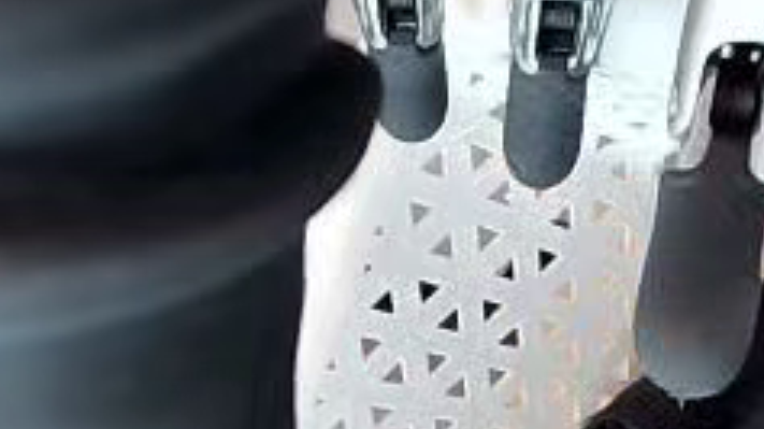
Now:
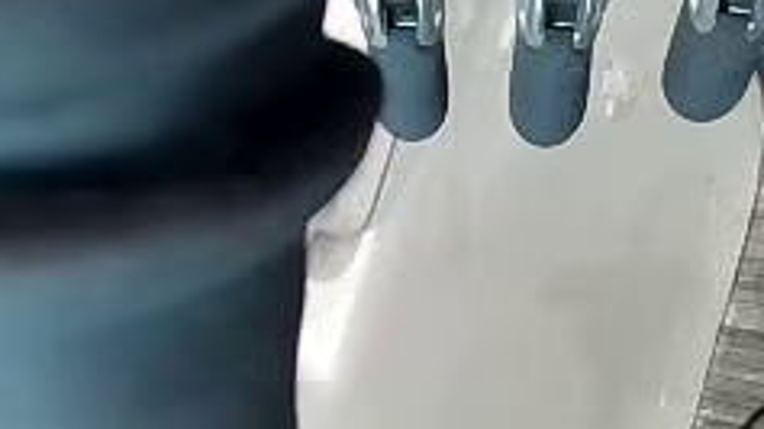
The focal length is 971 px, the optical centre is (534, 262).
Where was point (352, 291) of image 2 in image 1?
out of view
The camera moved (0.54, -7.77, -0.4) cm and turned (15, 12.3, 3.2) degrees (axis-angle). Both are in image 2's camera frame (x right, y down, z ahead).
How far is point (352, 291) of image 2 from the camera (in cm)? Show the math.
Match in image 1: out of view, so can't triangulate
Depth by eye ~ 50.9 cm
